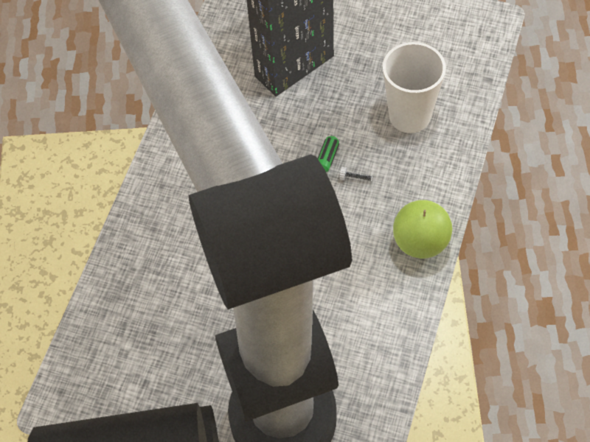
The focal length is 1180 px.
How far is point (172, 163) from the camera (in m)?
1.332
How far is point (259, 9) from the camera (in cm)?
125.5
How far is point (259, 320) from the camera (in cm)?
86.5
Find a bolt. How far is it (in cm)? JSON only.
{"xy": [352, 174], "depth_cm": 130.5}
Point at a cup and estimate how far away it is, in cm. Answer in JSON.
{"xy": [414, 75], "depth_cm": 132.8}
